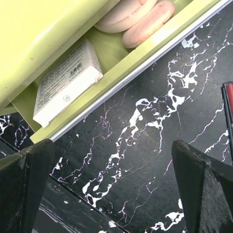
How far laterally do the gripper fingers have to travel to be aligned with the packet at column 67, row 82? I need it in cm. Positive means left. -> 4.2
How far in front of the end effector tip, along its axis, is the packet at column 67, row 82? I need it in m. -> 0.066
